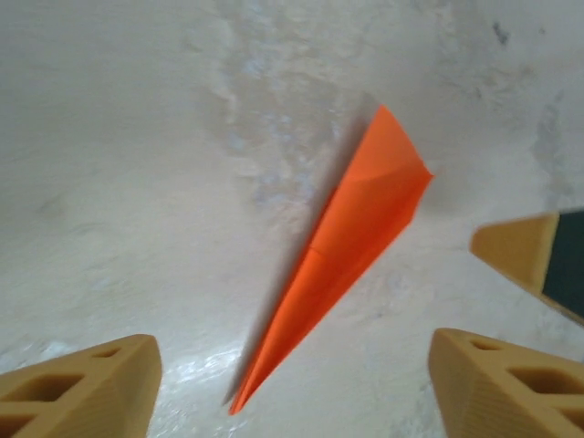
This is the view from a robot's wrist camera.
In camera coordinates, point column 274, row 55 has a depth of 0.19 m.
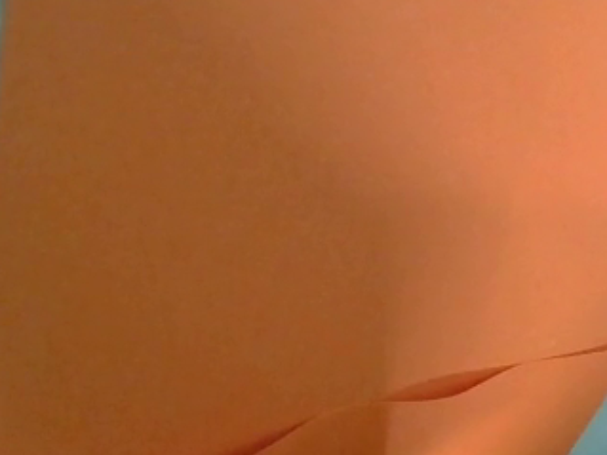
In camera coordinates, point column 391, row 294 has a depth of 0.07 m.
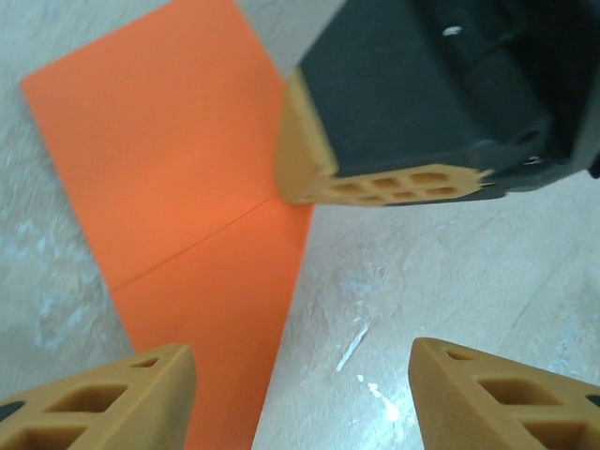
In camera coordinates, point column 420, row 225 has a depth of 0.20 m.
